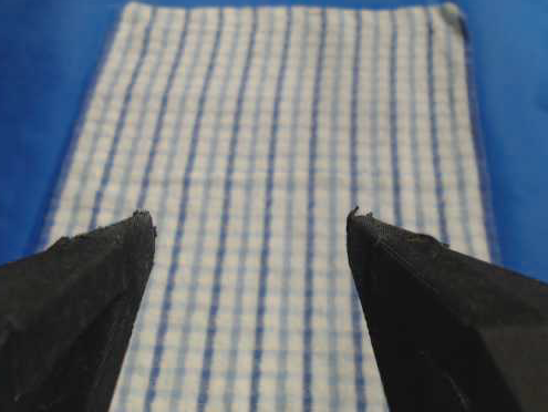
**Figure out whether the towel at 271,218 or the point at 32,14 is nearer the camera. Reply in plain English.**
It looks like the towel at 271,218 is nearer.

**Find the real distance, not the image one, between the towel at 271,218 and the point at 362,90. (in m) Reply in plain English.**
Just about 0.136 meters.

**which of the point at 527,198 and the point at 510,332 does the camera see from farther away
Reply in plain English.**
The point at 527,198 is deeper.

